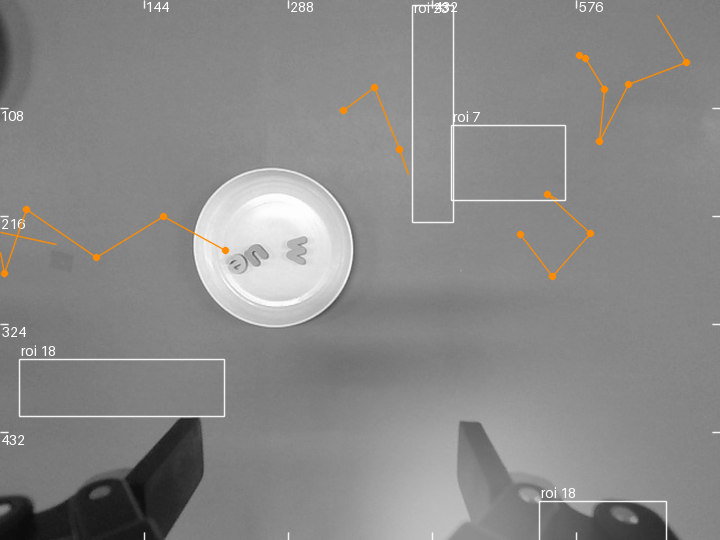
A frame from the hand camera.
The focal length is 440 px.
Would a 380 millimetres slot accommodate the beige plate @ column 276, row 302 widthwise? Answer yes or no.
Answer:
Yes.
